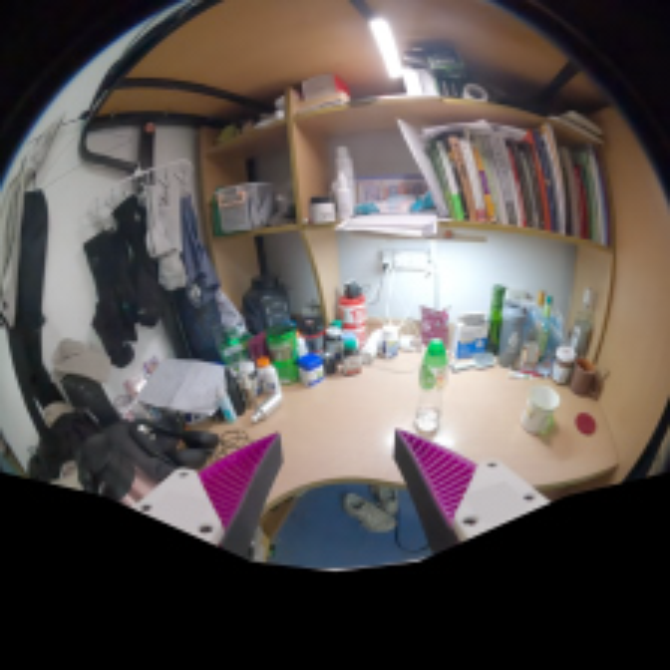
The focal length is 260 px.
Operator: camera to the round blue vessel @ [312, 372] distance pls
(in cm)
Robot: 77.2 cm.
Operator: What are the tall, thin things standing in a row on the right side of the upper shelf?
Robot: Books and folders
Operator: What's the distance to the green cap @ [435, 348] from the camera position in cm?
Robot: 49.4 cm.
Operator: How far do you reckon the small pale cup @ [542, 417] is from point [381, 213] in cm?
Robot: 68.1 cm.
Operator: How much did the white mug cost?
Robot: Can't tell from the photo
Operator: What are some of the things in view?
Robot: Desk, bottles, mug, books, shelves, hanging clothes, shoes
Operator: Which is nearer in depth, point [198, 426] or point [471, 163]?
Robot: Point [471, 163].
